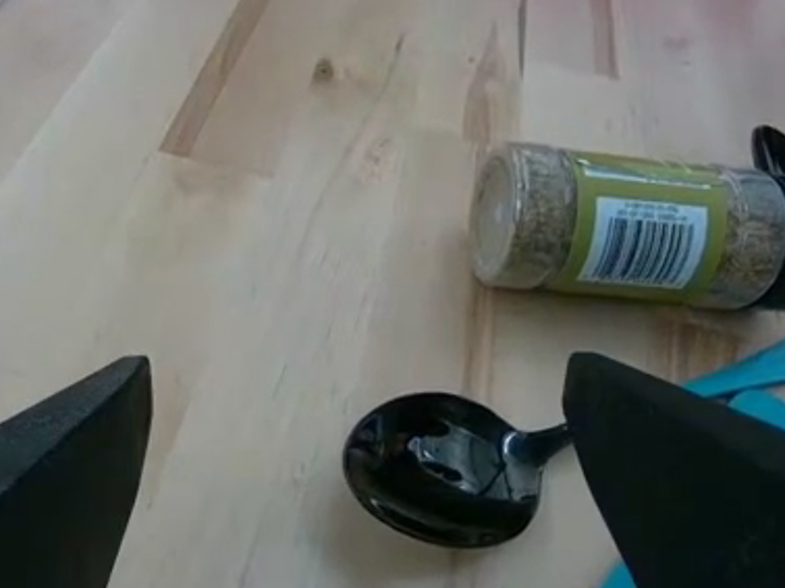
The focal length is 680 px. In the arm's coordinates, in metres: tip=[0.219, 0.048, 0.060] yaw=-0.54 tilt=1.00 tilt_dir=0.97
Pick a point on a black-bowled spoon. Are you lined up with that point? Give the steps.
Black-bowled spoon: pixel (445, 470)
Spot straight below the gripper: (312, 522)
Gap right in the image ≈ 0.029 m
Gap up in the image ≈ 0.006 m
Image right, in the arm's axes = (cos(yaw), sin(yaw)) = (cos(-0.54), sin(-0.54)) = (0.858, -0.514)
Image up, in the arm's axes = (-sin(yaw), cos(yaw)) = (0.514, 0.858)
Move = gap right × image right + gap up × image up = 0.029 × (0.858, -0.514) + 0.006 × (0.514, 0.858) = (0.028, -0.010) m
Target = tip + move = (0.219, 0.048) + (0.028, -0.010) = (0.247, 0.038) m
Distance to move = √(0.028² + (-0.010)²) = 0.030 m
Lined up (within 0.02 m)? 0.030 ≥ 0.02, so no
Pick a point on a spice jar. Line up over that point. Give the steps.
Spice jar: pixel (659, 225)
Spot straight below the gripper: (312, 522)
Gap right in the image ≈ 0.097 m
Gap up in the image ≈ 0.074 m
Image right, in the arm's axes = (cos(yaw), sin(yaw)) = (cos(-0.54), sin(-0.54)) = (0.858, -0.514)
Image up, in the arm's axes = (-sin(yaw), cos(yaw)) = (0.514, 0.858)
Move = gap right × image right + gap up × image up = 0.097 × (0.858, -0.514) + 0.074 × (0.514, 0.858) = (0.121, 0.014) m
Target = tip + move = (0.219, 0.048) + (0.121, 0.014) = (0.340, 0.062) m
Distance to move = √(0.121² + 0.014²) = 0.122 m
Lined up already (within 0.02 m)? 0.122 ≥ 0.02, so no
